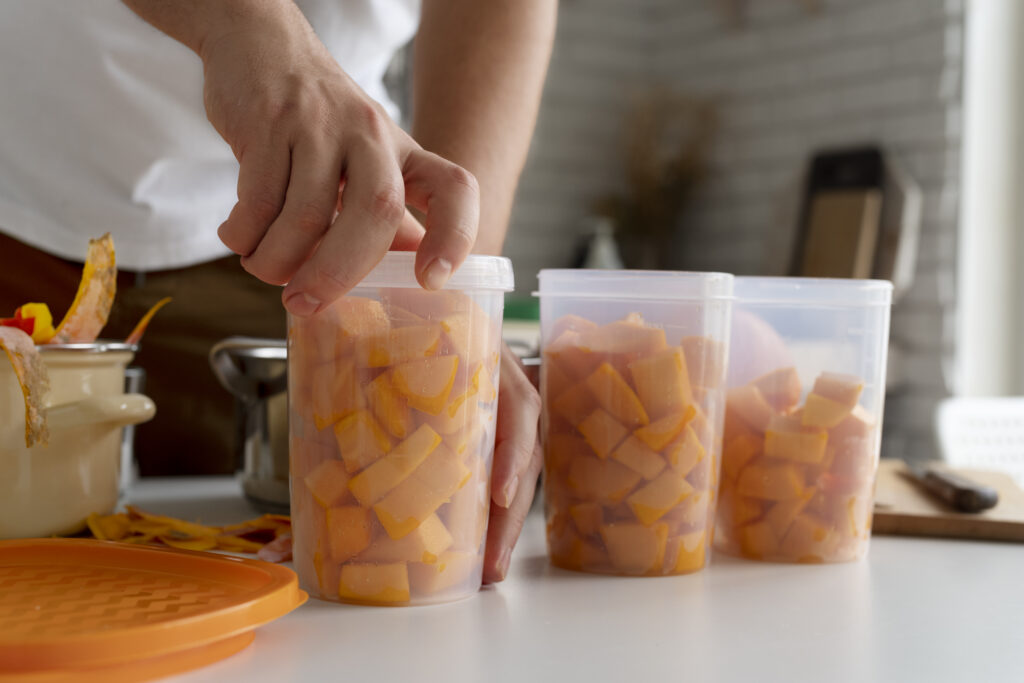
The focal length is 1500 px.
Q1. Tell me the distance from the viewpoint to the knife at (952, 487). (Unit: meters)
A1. 0.938 m

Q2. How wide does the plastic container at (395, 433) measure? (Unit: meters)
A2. 0.094 m

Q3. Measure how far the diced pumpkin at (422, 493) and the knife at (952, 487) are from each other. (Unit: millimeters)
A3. 398 mm

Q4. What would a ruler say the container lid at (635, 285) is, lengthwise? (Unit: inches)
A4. 3.9 in

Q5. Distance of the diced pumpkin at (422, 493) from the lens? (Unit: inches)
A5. 27.5 in

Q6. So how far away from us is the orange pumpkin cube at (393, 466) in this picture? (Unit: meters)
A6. 0.692 m

